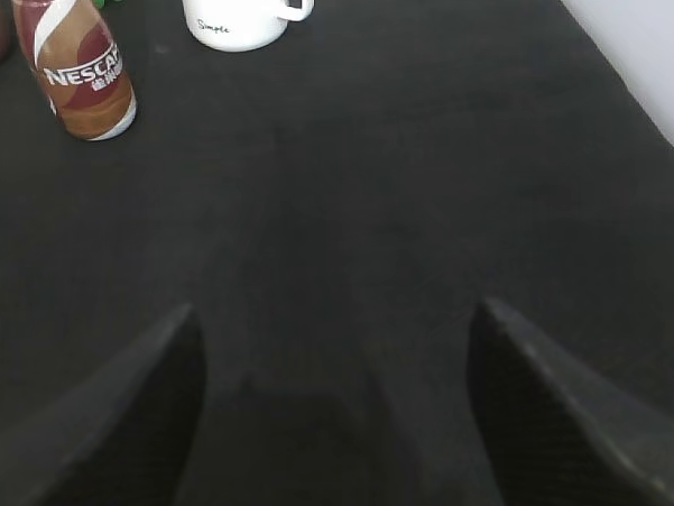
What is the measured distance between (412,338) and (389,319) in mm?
16

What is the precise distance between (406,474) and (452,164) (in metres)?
0.195

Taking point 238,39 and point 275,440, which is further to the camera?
point 238,39

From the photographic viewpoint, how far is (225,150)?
1.209ft

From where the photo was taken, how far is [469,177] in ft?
1.144

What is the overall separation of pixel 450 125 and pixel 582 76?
11.6 centimetres

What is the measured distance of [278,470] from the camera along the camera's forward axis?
9.81 inches

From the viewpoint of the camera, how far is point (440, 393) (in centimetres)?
26.7

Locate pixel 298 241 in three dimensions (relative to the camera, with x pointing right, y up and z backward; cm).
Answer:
(-2.2, 0.7, -32.2)

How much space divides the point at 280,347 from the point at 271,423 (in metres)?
0.038

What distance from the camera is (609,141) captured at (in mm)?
365

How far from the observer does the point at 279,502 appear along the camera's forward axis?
242 millimetres

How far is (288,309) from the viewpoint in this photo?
0.973ft

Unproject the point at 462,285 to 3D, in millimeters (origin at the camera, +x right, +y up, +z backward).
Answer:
(69, -18, -302)

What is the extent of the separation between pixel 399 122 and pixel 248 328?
183 mm

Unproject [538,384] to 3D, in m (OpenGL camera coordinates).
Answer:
(0.030, -0.020, -0.084)

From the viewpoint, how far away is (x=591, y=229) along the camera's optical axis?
1.057 feet

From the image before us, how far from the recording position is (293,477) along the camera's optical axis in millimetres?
247

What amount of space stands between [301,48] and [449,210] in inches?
7.84

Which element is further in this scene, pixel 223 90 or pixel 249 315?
pixel 223 90
